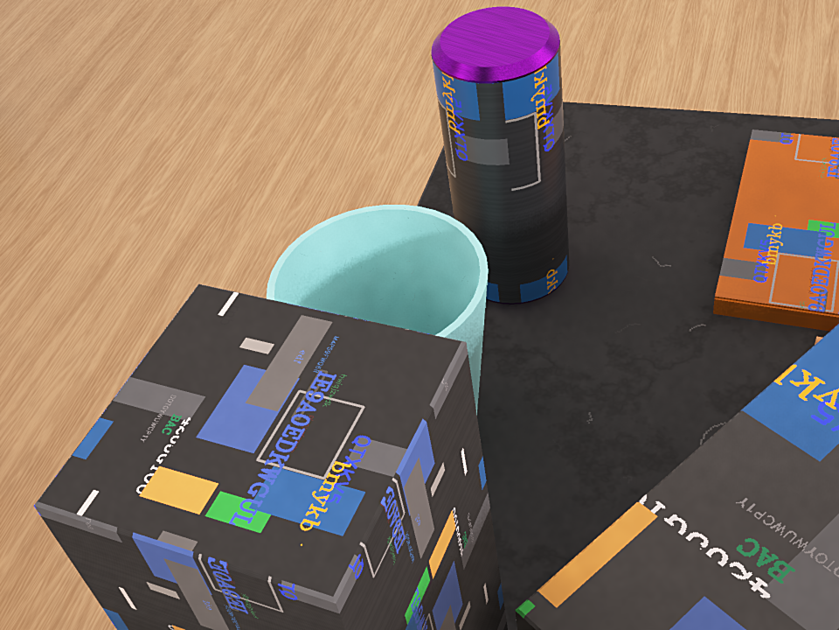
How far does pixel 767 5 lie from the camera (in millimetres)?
2222

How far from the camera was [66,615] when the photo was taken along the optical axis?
4.698 ft

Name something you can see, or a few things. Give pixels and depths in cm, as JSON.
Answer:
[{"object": "can", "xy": [506, 145], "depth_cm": 45.0}]

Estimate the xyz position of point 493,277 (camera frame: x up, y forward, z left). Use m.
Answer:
(0.017, 0.507, -0.035)

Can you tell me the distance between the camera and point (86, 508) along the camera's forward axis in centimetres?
22.8

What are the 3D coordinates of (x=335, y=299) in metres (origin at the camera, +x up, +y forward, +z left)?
(0.006, 0.458, 0.036)

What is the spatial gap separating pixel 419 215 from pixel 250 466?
0.732 feet

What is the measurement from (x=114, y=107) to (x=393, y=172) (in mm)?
677

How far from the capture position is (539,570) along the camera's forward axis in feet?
1.382

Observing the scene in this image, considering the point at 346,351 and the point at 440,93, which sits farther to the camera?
the point at 440,93

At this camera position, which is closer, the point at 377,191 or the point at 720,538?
the point at 720,538

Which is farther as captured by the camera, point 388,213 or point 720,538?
point 388,213

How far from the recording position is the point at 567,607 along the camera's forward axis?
29.7 centimetres

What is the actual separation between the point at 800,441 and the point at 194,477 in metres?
0.187

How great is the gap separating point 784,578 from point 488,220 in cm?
22.9

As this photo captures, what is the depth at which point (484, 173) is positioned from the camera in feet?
1.517

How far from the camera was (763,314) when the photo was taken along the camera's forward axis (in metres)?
0.492

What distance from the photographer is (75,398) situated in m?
1.704
